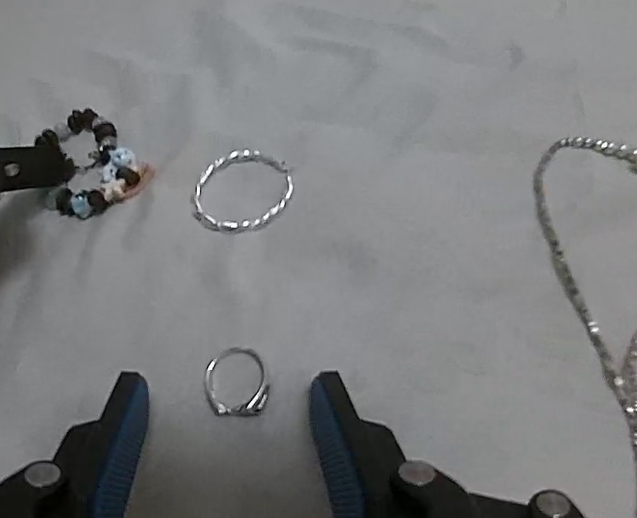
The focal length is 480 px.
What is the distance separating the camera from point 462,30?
9.23 inches

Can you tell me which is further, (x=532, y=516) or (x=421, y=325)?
(x=421, y=325)

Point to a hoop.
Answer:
[243, 189]

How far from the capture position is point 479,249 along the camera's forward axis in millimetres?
151

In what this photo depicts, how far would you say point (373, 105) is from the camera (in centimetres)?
19.9

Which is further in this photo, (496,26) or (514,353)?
(496,26)

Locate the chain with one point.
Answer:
[625, 281]

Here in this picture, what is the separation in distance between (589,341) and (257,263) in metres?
0.110

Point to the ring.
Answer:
(235, 381)

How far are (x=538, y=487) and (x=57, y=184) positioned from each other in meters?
0.207

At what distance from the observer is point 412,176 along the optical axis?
172 millimetres

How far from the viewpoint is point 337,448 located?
0.313 feet

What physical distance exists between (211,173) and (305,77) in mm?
72

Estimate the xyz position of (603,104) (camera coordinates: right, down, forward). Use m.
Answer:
(0.142, -0.073, 0.193)

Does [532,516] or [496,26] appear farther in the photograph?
[496,26]

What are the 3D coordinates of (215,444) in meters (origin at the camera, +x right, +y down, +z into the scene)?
(-0.027, 0.051, 0.121)

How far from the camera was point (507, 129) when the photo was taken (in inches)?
7.25

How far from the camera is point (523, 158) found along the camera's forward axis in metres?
0.174

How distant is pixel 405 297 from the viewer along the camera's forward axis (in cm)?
14.3

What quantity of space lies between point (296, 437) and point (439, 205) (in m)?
0.092
